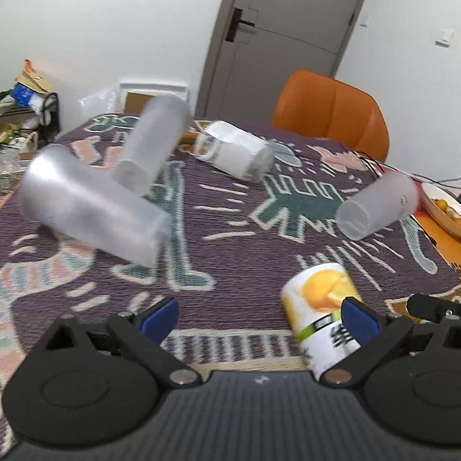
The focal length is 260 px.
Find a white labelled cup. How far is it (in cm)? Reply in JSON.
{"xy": [236, 152], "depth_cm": 34.0}
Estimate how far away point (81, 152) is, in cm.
32.5
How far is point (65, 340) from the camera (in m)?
0.07
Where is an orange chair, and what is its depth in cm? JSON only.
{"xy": [331, 110], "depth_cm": 82.5}
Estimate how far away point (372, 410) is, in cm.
4.5
